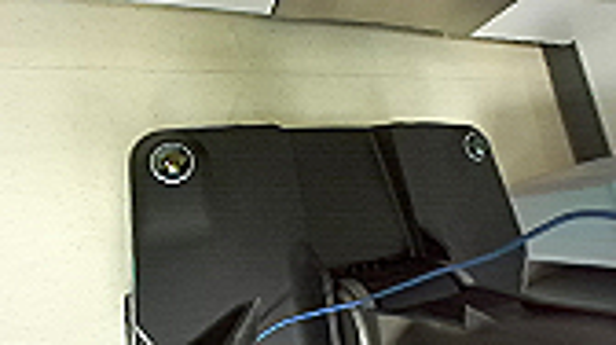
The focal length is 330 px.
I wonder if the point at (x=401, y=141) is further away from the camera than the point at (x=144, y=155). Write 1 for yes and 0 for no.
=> 1
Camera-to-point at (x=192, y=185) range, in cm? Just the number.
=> 44.4
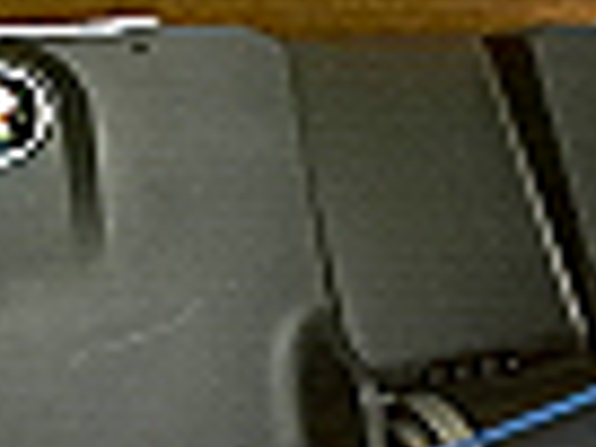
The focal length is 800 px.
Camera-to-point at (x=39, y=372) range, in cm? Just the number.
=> 42.8
